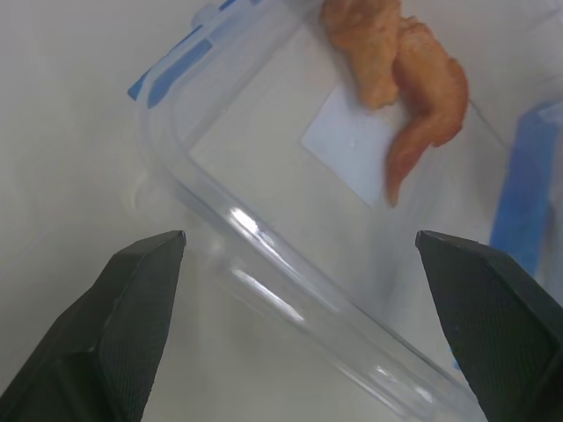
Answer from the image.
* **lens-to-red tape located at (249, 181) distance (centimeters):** Not visible
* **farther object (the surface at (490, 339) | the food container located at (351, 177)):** food container located at (351, 177)
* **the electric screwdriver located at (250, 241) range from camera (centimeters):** Not in this picture
